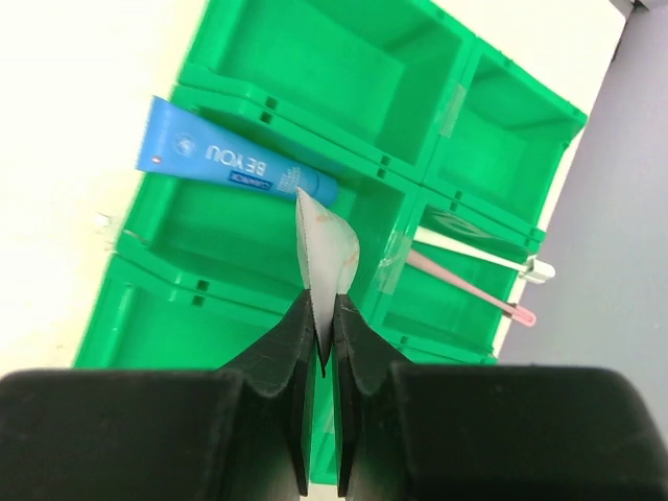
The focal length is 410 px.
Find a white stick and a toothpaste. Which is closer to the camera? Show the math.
White stick: pixel (475, 254), depth ~ 38.8 cm
Toothpaste: pixel (235, 167), depth ~ 27.8 cm
Compare the depths: 27.8 < 38.8
Answer: toothpaste
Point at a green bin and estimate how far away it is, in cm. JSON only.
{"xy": [344, 63], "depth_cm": 34.5}
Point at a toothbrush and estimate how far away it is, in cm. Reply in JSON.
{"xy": [456, 280], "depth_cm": 38.7}
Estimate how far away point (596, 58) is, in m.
0.460
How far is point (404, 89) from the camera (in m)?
0.353
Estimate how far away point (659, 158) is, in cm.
43.9
